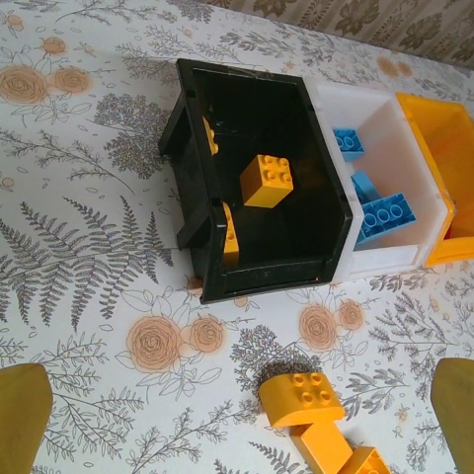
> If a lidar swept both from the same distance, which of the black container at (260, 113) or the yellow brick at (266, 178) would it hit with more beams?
the black container
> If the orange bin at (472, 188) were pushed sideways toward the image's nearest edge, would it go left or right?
right
